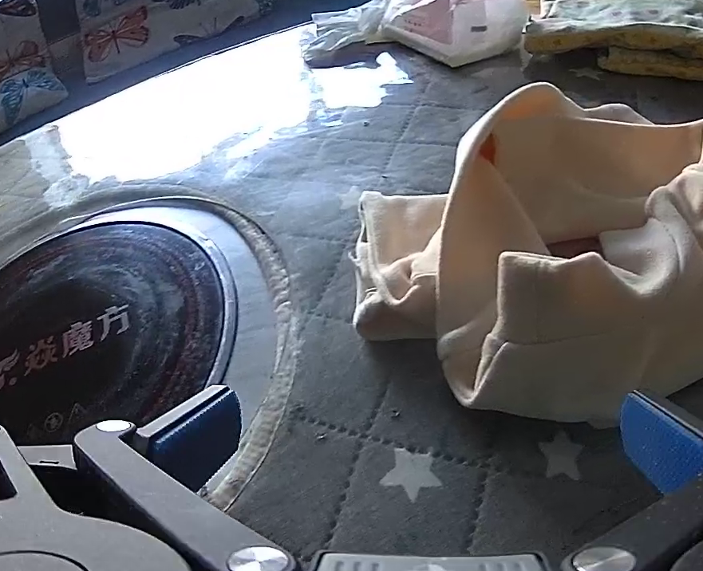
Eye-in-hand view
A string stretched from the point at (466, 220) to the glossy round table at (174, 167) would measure 26 centimetres.
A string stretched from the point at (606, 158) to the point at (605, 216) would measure 4 centimetres.
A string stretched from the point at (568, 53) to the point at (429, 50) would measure 12 centimetres.
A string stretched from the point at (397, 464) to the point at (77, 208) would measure 32 centimetres.
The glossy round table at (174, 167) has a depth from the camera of 43 centimetres.
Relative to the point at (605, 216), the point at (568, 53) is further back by 19 centimetres.
